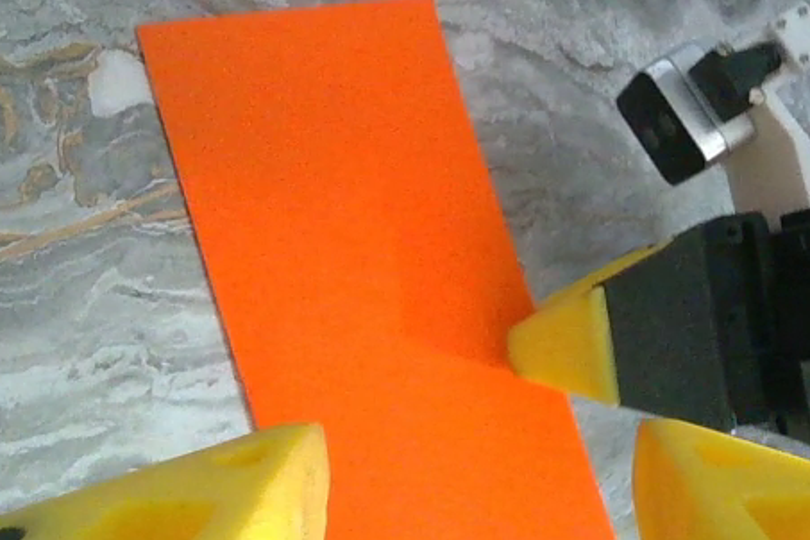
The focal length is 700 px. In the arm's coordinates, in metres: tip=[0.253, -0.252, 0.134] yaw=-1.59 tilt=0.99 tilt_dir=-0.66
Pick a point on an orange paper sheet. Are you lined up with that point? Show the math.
Orange paper sheet: pixel (354, 240)
Spot straight below the gripper: (165, 433)
Gap right in the image ≈ 0.052 m
Gap up in the image ≈ 0.057 m
Image right, in the arm's axes = (cos(yaw), sin(yaw)) = (cos(-1.59), sin(-1.59)) = (-0.019, -1.000)
Image up, in the arm's axes = (-sin(yaw), cos(yaw)) = (1.000, -0.019)
Move = gap right × image right + gap up × image up = 0.052 × (-0.019, -1.000) + 0.057 × (1.000, -0.019) = (0.056, -0.053) m
Target = tip + move = (0.253, -0.252) + (0.056, -0.053) = (0.309, -0.305) m
Distance to move = √(0.056² + (-0.053)²) = 0.077 m
Lined up (within 0.02 m)? 0.077 ≥ 0.02, so no
